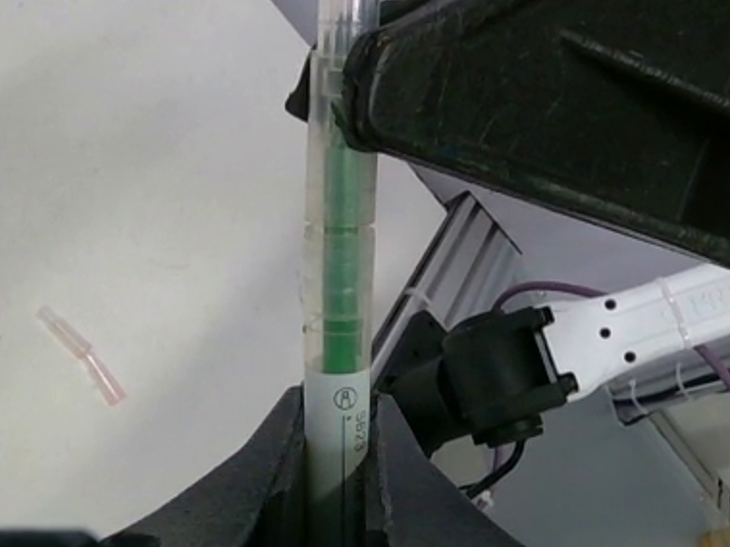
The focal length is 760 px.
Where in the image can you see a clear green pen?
(339, 235)

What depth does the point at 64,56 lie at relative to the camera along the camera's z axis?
1.697 feet

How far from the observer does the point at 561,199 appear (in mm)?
115

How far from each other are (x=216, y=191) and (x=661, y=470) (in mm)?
615

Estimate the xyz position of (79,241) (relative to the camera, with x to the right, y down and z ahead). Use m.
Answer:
(-0.175, -0.019, 0.467)

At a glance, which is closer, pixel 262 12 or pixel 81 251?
pixel 81 251

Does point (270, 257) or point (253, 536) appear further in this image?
point (270, 257)

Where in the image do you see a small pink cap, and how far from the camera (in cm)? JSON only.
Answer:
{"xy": [83, 353], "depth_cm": 43.8}

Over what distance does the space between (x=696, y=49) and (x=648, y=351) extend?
1.235 feet

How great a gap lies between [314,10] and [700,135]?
25.95 inches

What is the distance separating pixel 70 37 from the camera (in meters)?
0.53

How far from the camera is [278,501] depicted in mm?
90

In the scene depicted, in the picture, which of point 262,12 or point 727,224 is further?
point 262,12

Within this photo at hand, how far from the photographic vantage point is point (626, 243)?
76.4 centimetres

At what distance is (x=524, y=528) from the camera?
2.128ft

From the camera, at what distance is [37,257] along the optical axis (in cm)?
44.3

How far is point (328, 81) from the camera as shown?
10.2 cm

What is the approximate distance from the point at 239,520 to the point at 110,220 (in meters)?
0.44

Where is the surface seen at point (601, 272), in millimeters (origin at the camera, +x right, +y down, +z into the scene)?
(251, -1, 795)
